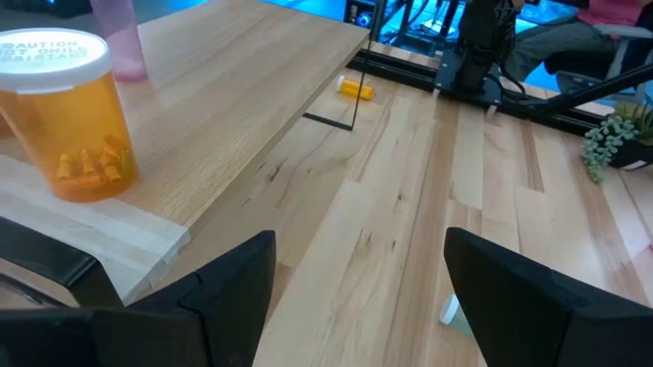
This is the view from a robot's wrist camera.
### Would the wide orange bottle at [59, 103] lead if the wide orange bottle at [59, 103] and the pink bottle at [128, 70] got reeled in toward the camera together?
Yes.

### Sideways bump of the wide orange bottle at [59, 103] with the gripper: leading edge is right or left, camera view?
Left.

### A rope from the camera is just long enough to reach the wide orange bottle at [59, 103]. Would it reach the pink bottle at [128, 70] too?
No.

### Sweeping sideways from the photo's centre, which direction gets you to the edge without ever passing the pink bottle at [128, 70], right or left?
Right.

